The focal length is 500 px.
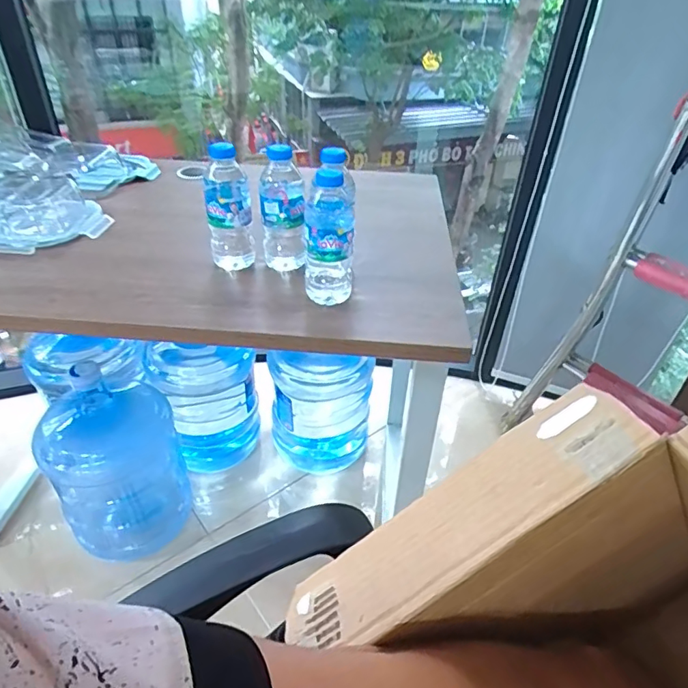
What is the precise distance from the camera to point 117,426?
0.980m

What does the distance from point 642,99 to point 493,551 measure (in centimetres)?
116.2

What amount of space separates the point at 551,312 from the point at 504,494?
128.8 cm

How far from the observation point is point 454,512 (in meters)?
0.299

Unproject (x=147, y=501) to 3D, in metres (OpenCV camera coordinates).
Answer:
(-0.412, 0.331, 1.061)

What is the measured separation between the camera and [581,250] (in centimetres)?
133.0

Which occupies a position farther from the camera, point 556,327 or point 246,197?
point 556,327

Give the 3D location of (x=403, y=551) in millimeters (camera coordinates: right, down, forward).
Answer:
(36, 127, 307)

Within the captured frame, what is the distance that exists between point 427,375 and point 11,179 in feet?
2.285

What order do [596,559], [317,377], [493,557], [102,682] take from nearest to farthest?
[102,682] → [493,557] → [596,559] → [317,377]

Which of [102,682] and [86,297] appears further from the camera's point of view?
[86,297]

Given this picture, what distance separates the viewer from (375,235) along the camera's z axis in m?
0.831

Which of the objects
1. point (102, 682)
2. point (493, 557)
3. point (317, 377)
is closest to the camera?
point (102, 682)

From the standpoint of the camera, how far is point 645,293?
3.792 ft

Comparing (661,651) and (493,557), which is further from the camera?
(661,651)

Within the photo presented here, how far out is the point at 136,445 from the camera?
1008 mm

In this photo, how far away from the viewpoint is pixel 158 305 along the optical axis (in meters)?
0.640

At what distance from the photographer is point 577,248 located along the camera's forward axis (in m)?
1.326

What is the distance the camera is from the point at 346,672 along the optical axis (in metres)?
0.229

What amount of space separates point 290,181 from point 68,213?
1.209 ft

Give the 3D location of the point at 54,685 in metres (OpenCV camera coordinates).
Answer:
(-0.098, 0.116, 0.171)

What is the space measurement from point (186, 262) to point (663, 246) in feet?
3.527

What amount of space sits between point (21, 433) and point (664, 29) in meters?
1.786
